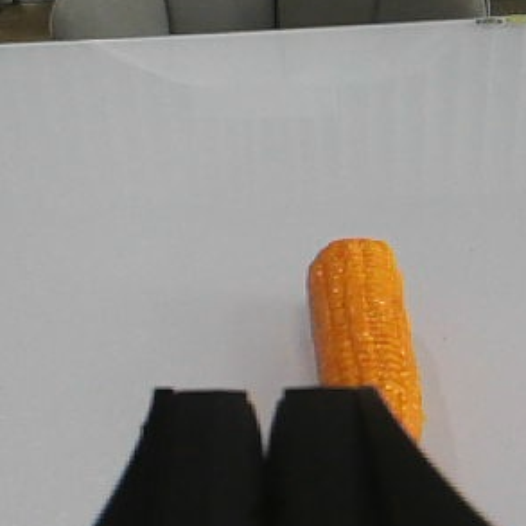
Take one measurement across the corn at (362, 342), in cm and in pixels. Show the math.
Real size ≈ 4.1 cm
Endpoints: (314, 349), (412, 336)
Size in the image = √((412 - 314)² + (349 - 336)²) = 99 px
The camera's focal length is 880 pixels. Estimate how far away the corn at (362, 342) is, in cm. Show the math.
Distance from the camera = focal length · real size / size in the image = 880 · 4.1 / 99 = 36.4 cm
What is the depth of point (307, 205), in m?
0.549
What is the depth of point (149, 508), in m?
0.090
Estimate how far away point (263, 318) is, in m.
0.444
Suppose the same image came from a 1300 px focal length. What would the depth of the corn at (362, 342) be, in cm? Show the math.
Distance from the camera = focal length · real size / size in the image = 1300 · 4.1 / 99 = 53.8 cm
